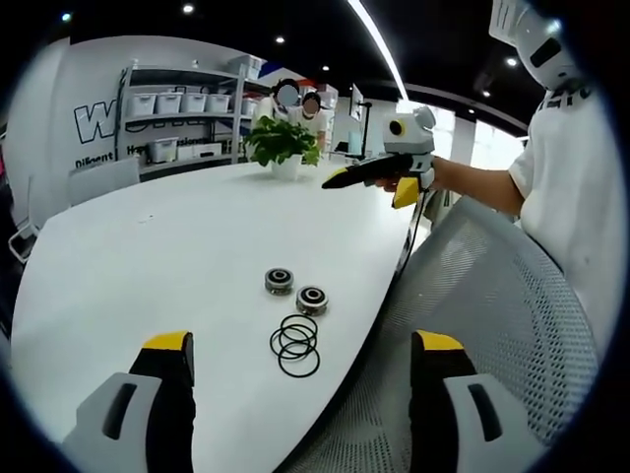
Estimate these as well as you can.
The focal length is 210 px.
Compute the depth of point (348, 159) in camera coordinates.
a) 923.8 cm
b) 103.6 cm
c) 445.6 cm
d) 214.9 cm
d)
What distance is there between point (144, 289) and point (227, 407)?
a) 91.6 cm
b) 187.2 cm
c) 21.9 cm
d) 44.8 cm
c)
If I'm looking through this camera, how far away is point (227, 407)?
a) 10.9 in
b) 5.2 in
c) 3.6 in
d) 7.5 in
b)
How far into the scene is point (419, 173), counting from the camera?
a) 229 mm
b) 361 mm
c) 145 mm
a)
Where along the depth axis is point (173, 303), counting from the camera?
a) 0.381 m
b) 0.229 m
b)
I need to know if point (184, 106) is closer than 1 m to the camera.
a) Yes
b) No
b)
